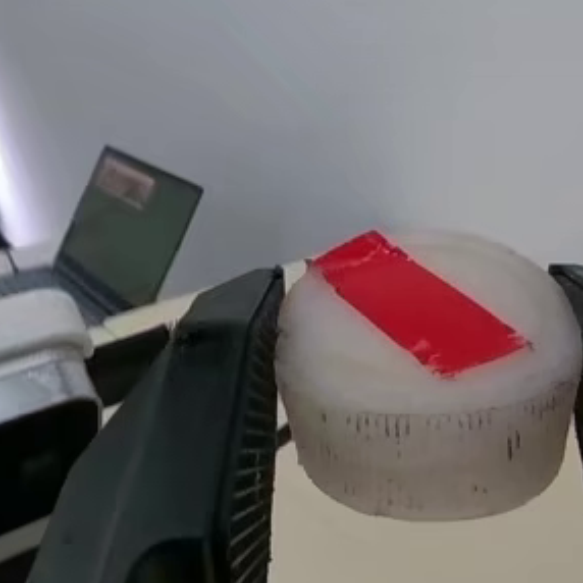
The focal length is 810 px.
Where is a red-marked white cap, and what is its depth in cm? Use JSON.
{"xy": [429, 349], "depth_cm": 8.5}
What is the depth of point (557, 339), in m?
0.086
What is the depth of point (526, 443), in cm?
8.3
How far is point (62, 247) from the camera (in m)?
0.995
